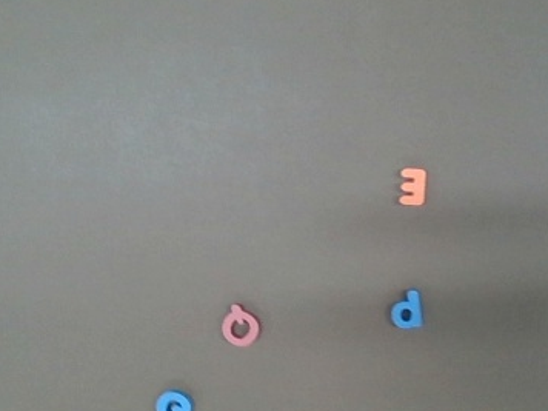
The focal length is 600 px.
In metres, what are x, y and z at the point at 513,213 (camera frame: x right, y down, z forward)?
(0.211, 0.007, 0.518)

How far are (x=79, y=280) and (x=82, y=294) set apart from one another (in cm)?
1.3

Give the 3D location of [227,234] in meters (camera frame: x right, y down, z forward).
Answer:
(-0.042, 0.027, 0.542)

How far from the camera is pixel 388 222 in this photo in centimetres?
52.8

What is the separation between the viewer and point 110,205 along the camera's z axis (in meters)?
0.551

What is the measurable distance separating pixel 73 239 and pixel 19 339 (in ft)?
0.367

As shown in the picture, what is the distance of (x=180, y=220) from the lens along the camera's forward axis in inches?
21.48

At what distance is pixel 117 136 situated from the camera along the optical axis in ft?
1.793

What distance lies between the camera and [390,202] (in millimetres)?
527

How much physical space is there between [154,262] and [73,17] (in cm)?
22.9

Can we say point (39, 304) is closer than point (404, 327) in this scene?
No

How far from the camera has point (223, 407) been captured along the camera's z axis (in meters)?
0.552

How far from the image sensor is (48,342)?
1.852 feet

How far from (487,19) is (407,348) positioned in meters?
0.296

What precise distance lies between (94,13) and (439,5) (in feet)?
0.986

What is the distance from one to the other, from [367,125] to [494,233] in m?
0.148

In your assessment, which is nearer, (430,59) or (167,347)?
(430,59)

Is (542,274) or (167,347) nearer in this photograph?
(542,274)

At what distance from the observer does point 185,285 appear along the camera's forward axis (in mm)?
549

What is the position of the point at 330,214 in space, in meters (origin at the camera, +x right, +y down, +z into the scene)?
(0.051, 0.009, 0.533)

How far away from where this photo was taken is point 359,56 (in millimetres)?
523
